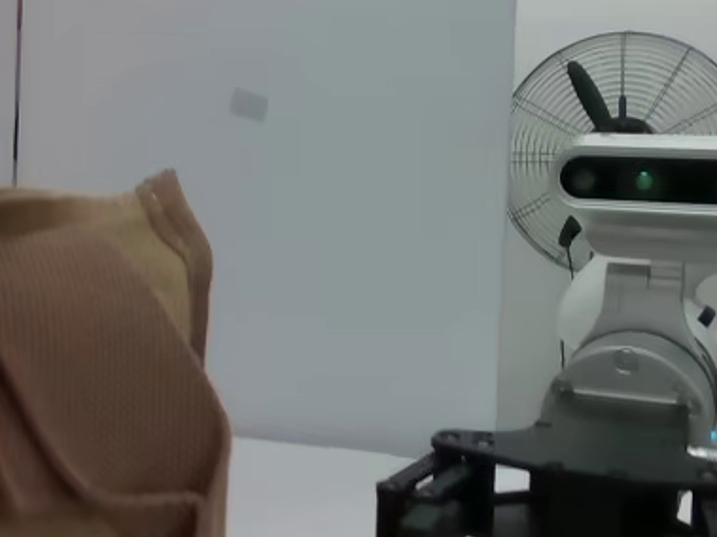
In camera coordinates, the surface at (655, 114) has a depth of 240.2 centimetres.
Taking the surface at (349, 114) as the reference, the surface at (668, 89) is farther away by 150.6 centimetres.
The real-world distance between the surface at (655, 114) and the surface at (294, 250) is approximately 166.5 centimetres.
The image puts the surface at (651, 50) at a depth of 238.4 centimetres.
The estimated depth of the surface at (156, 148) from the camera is 91.6 centimetres.
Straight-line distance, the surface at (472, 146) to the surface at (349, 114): 9.8 centimetres.
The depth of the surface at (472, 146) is 86.9 centimetres.
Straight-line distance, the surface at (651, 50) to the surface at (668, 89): 8.9 centimetres.
